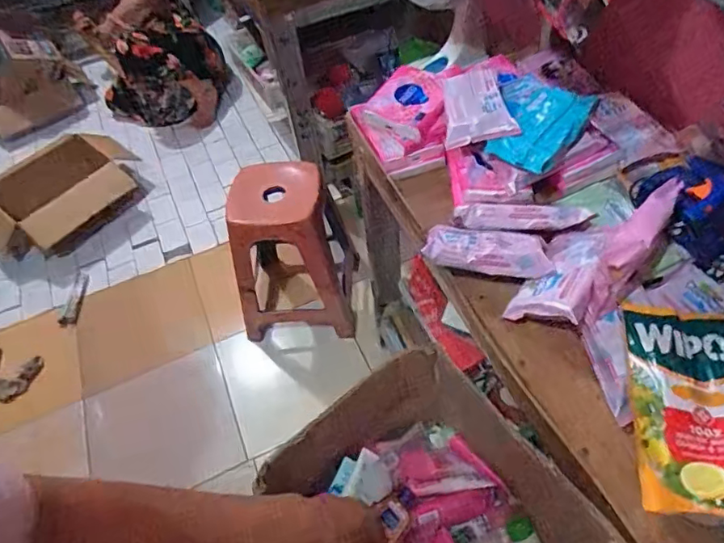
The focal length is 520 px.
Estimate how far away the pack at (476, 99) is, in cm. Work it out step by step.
Endpoints: (468, 67), (485, 141)
Real span ≈ 12.1 cm
Span in the image = √((485 − 468)² + (141 − 67)²) = 76 px
Depth = focal length × real span ÷ span in the image = 520 × 12.1 ÷ 76 = 82.8 cm
